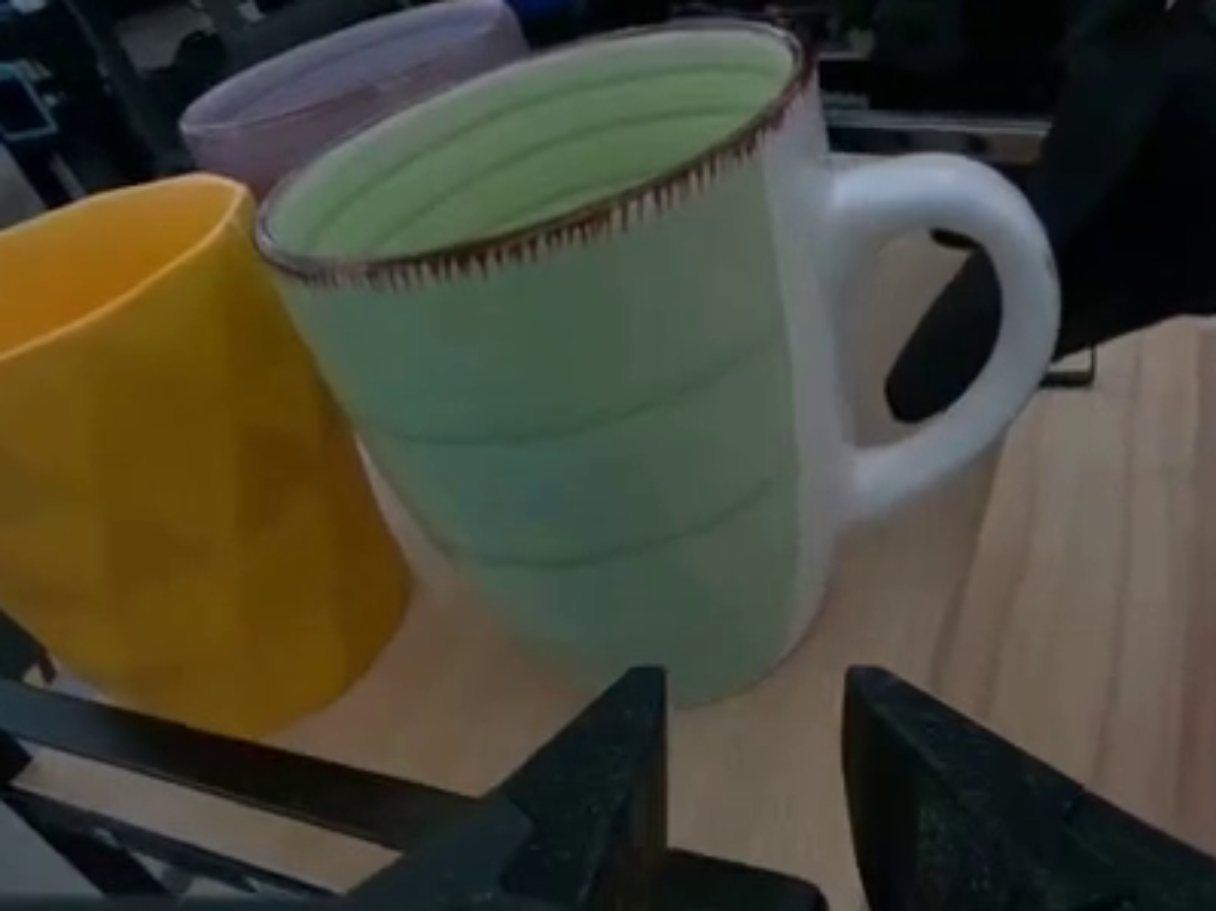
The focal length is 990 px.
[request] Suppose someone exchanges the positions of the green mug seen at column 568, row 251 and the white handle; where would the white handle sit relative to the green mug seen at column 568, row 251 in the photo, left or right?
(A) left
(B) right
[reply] (A)
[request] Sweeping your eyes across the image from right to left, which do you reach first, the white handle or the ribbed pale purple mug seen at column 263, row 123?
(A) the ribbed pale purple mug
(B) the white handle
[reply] (B)
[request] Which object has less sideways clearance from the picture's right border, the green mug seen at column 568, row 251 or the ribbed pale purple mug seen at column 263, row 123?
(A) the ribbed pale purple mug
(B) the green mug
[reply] (B)
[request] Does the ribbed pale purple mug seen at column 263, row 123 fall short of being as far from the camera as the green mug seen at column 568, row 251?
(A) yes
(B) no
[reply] (B)
